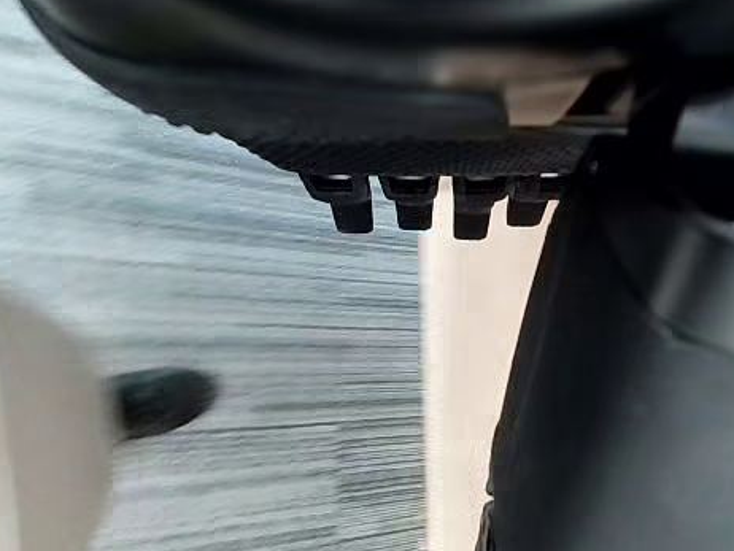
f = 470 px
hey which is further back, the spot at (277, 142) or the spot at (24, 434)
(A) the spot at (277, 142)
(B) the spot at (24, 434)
B
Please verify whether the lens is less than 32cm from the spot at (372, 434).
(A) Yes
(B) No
B
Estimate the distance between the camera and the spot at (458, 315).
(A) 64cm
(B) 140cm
A
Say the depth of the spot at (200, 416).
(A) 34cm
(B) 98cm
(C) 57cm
C
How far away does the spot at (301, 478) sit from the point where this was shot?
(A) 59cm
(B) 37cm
A
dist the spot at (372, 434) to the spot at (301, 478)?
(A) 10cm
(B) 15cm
A
